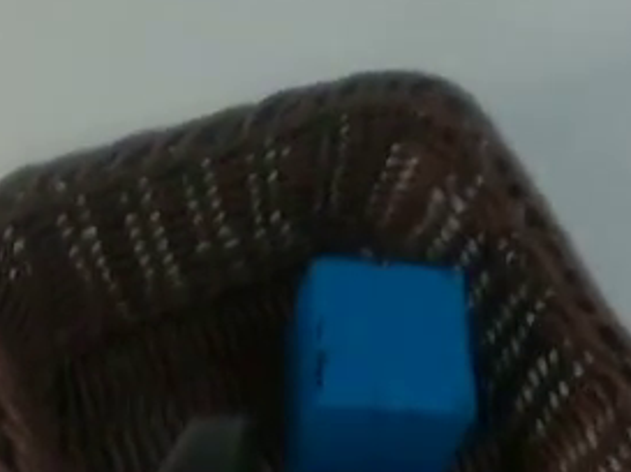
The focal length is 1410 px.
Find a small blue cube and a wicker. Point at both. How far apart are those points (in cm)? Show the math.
Small blue cube: at (382, 396), depth ≈ 41.4 cm
Wicker: at (112, 290), depth ≈ 47.0 cm
Offset in the image plane ≈ 9.0 cm
Depth offset = 47.0 − 41.4 = 5.6 cm
Straight-line distance = √(offset in the image plane² + depth offset²) = √(9.0² + 5.6²) = 10.6 cm
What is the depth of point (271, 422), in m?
0.47
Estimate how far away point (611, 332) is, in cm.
43.8
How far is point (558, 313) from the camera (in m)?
0.45
